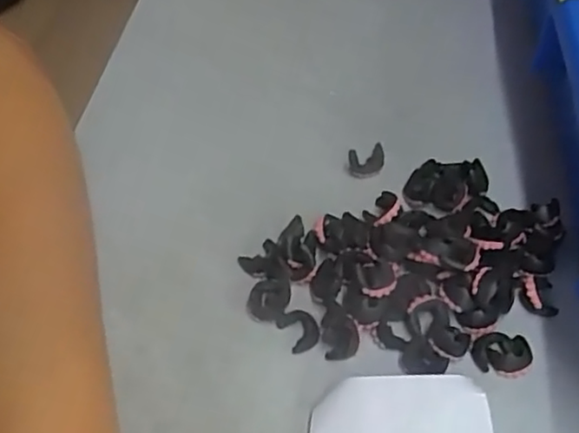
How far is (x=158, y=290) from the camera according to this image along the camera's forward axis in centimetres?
25.1

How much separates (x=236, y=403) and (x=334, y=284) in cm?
5.5

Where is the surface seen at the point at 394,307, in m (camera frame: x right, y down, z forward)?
(0.038, 0.033, 0.238)

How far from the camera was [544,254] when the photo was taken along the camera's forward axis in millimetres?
249

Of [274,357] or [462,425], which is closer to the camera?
[462,425]

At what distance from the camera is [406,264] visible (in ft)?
0.814

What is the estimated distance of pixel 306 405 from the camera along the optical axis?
0.224 m

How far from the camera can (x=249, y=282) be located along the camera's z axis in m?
0.253

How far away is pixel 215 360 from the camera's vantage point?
9.27 inches

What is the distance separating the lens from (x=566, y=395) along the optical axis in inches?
8.85

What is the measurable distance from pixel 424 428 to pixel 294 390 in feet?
0.155

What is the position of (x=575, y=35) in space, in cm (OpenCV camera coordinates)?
(11.7, -7.4, 26.3)

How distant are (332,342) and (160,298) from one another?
0.067 m

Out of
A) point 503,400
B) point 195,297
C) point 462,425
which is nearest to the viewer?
point 462,425

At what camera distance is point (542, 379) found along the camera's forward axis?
0.228 meters

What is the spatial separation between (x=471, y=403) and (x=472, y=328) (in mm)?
38

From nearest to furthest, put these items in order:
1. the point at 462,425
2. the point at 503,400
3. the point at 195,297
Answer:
the point at 462,425
the point at 503,400
the point at 195,297

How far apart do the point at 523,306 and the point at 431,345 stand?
1.70 inches

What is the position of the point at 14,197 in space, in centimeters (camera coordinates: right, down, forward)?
(-8.4, -0.6, 20.8)

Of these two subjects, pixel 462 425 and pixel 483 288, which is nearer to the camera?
pixel 462 425

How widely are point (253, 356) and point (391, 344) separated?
5.0 centimetres

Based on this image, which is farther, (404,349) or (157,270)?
(157,270)

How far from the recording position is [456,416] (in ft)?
0.672
